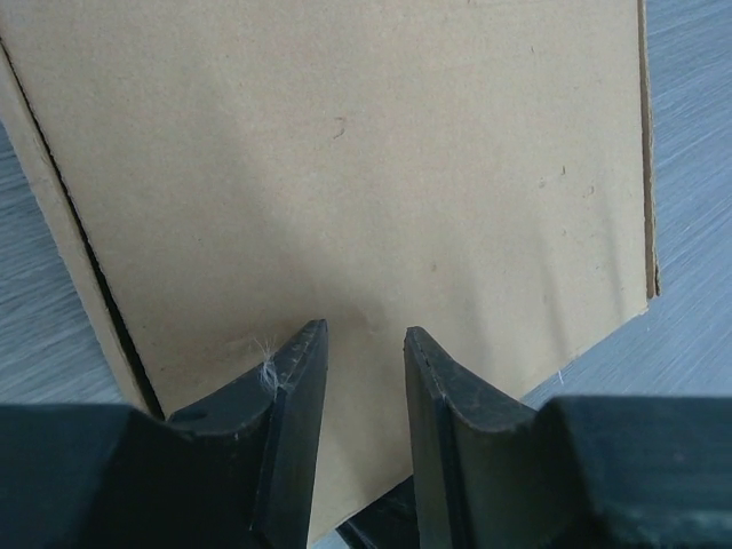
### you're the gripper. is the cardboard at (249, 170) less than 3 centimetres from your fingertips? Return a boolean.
false

